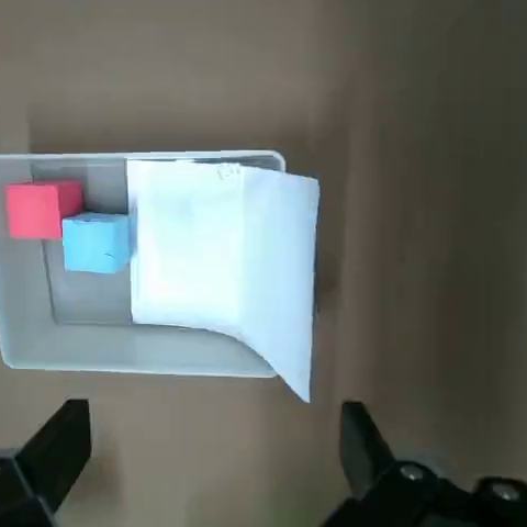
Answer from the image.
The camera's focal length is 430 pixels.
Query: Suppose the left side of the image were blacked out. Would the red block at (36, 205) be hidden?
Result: yes
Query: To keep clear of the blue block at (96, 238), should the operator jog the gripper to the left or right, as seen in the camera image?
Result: right
